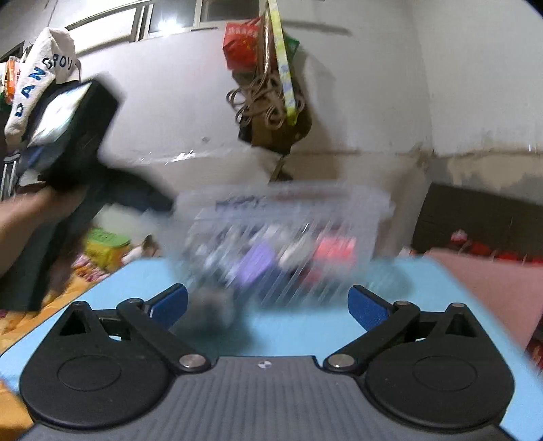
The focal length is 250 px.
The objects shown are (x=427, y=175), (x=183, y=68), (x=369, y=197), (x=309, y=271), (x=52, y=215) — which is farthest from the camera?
(x=427, y=175)

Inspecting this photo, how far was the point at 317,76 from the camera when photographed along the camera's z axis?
1.038 meters

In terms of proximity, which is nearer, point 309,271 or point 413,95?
point 309,271

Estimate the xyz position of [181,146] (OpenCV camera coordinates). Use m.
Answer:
(-0.398, -0.367, 1.068)

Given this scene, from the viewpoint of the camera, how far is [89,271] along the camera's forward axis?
2.854 ft

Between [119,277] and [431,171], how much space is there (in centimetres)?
144.9

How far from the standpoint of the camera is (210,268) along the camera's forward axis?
0.893 feet

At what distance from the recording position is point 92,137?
0.130 meters

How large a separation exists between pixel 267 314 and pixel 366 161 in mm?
1063

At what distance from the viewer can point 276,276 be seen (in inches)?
10.73

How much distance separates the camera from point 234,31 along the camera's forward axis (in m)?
0.801

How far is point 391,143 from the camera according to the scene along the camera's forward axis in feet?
3.699

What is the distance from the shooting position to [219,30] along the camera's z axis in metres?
0.949

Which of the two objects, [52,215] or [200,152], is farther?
[200,152]

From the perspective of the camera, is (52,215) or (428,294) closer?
(52,215)

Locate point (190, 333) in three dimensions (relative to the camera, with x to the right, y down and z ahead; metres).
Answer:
(-0.085, 0.117, 0.250)

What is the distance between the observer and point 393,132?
1.114 m

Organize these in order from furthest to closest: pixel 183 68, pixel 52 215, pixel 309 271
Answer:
pixel 183 68 → pixel 309 271 → pixel 52 215

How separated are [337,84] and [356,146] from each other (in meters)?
0.321

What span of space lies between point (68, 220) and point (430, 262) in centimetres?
48.6

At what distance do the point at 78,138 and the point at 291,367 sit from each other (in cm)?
16.6

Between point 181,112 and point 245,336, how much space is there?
1.080 m

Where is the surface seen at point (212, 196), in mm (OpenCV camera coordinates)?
(-93, -50, 415)
